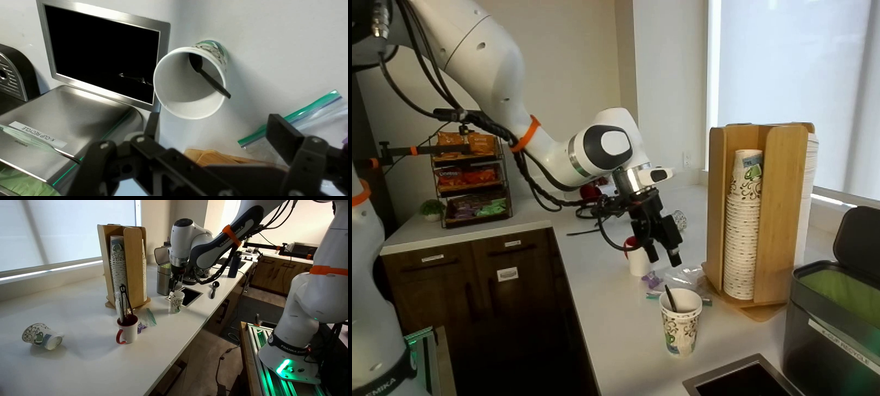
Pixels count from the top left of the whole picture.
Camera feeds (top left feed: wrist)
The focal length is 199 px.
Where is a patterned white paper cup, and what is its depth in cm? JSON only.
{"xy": [172, 84], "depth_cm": 27.7}
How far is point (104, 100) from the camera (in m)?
0.456
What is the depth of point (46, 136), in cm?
33.8
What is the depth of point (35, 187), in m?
0.374
